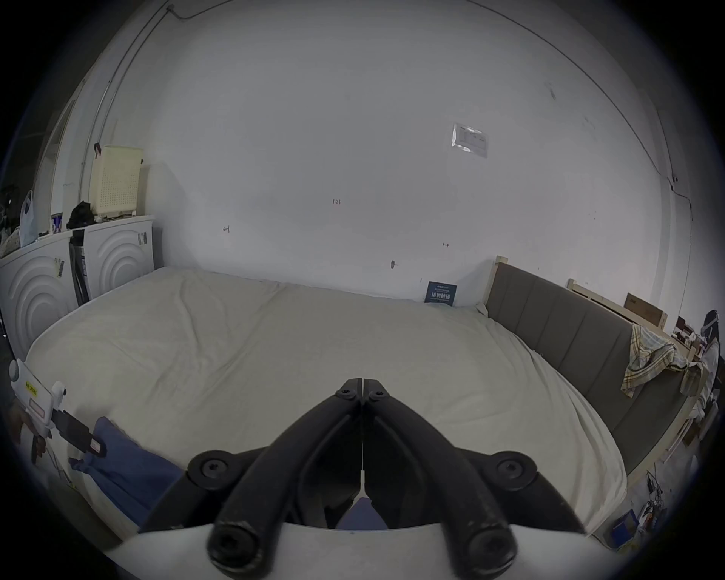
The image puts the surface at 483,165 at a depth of 95.6 cm.
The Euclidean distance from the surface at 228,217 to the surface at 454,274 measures 135.1 cm.
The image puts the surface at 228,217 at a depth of 104.7 cm.
